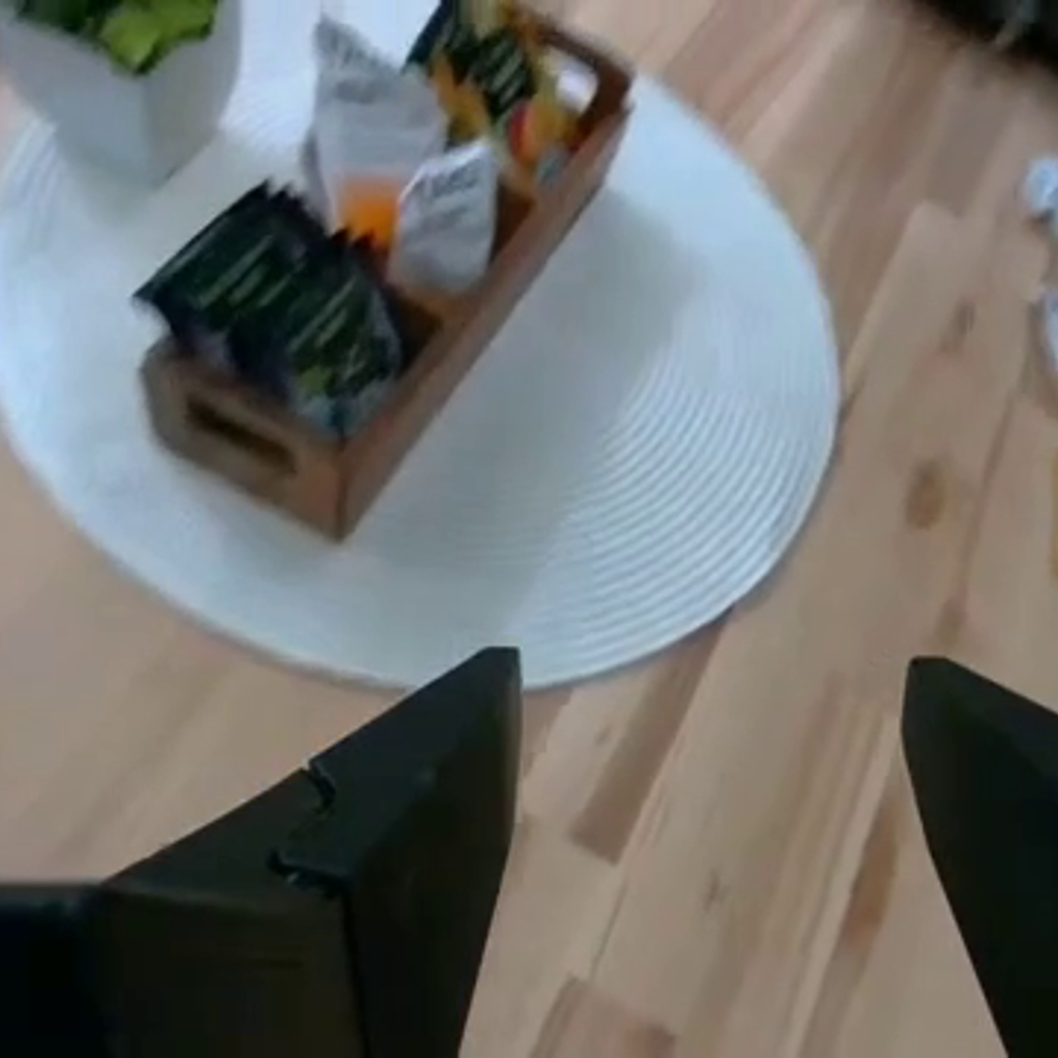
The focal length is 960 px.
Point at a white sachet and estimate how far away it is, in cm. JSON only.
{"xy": [442, 236], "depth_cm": 36.4}
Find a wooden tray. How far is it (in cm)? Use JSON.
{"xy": [224, 427], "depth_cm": 33.0}
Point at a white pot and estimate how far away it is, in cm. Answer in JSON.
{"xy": [133, 121], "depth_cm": 35.8}
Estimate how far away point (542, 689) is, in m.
0.365
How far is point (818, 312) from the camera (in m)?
0.496
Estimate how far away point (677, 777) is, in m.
0.367
